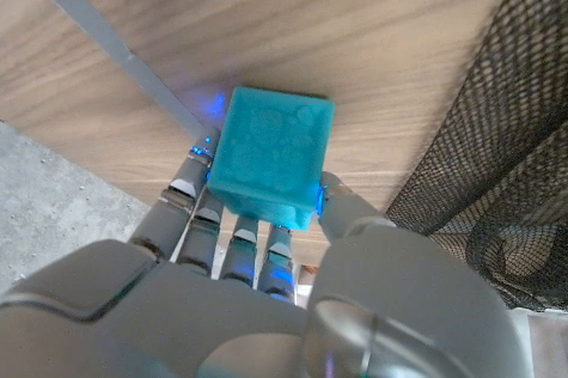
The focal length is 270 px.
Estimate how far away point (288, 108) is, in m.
0.126
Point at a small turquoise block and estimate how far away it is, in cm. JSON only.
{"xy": [275, 134], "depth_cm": 12.4}
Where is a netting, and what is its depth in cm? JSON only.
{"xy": [514, 191], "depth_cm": 16.9}
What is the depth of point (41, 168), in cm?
30.7
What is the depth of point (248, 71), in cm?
14.0
